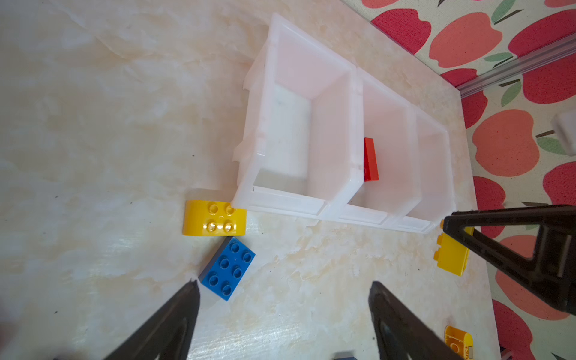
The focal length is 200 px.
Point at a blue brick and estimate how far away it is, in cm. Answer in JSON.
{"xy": [223, 273], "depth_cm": 19.5}
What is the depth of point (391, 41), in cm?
47.7
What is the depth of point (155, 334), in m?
0.064
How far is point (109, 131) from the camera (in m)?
0.183
